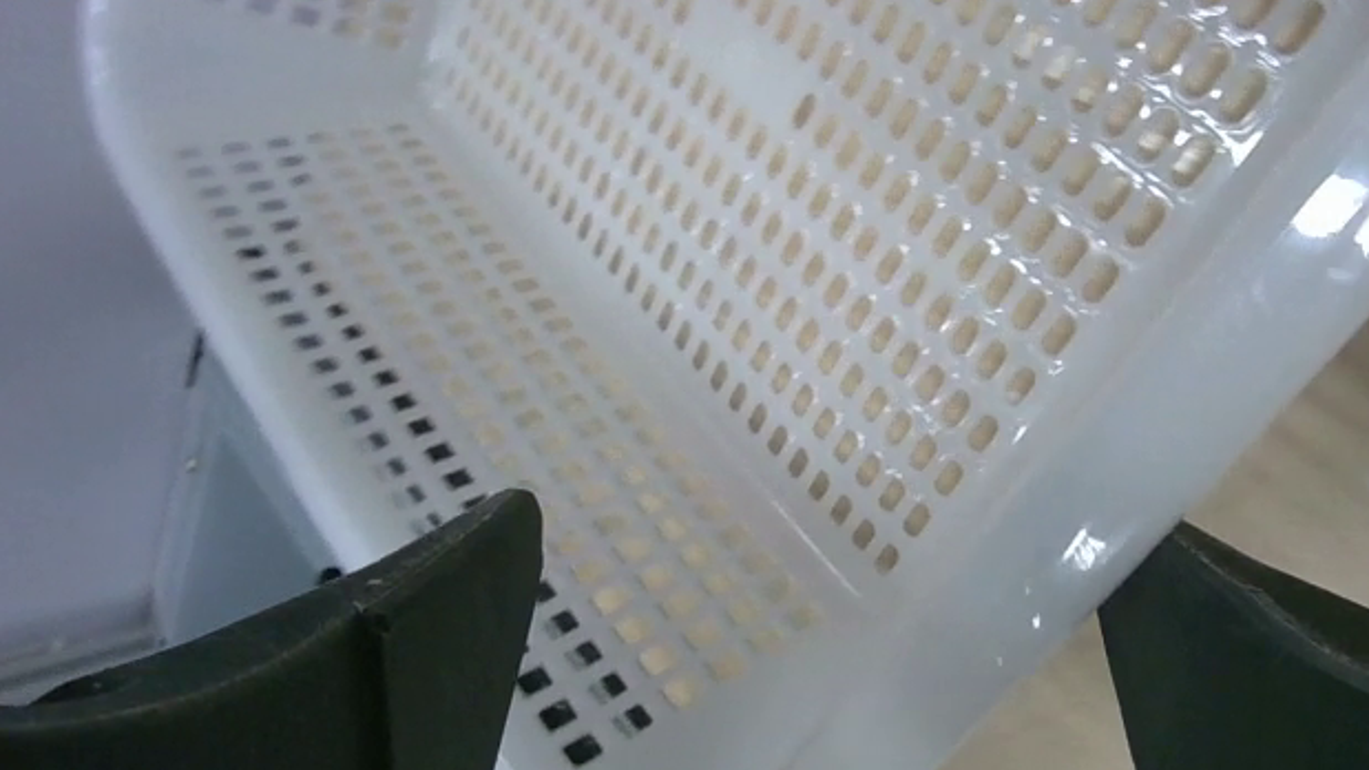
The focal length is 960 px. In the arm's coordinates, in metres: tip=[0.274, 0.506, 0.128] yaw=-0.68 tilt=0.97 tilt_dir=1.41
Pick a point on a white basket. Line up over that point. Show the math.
White basket: pixel (808, 209)
Spot straight below the gripper: (1078, 434)
Offset right in the picture ≈ -0.080 m
Offset up in the picture ≈ 0.059 m
Picture right, in the arm's axes = (cos(yaw), sin(yaw)) = (cos(-0.68), sin(-0.68)) = (0.778, -0.629)
Picture up, in the arm's axes = (-sin(yaw), cos(yaw)) = (0.629, 0.778)
Move = offset right × picture right + offset up × picture up = -0.080 × (0.778, -0.629) + 0.059 × (0.629, 0.778) = (-0.025, 0.096) m
New position = tip + move = (0.274, 0.506) + (-0.025, 0.096) = (0.249, 0.602) m
Length of the move = √((-0.025)² + 0.096²) = 0.099 m
Lined up to begin with (within 0.02 m)? 0.099 ≥ 0.02, so no
